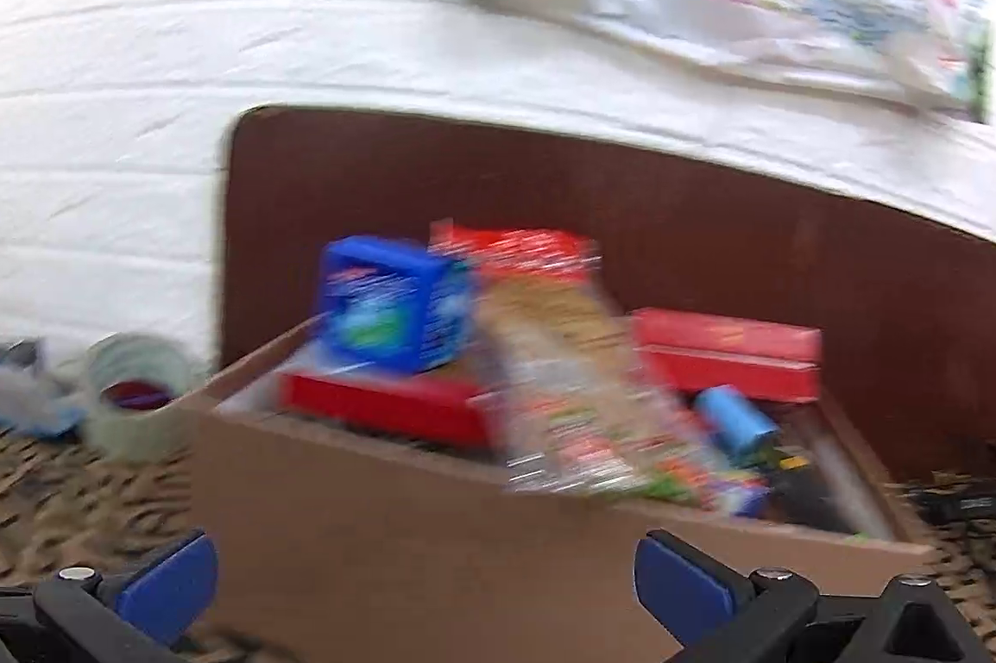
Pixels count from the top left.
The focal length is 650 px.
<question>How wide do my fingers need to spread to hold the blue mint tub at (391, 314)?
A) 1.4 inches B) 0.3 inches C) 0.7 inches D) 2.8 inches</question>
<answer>D)</answer>
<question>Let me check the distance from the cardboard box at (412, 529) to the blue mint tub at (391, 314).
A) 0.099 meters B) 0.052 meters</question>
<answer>A)</answer>
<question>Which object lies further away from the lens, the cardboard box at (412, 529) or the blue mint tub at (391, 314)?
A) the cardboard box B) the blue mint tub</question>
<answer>B)</answer>
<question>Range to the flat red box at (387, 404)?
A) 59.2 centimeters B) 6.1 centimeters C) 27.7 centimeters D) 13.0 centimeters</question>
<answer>C)</answer>
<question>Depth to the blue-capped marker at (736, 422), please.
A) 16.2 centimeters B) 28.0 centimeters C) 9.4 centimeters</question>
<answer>B)</answer>
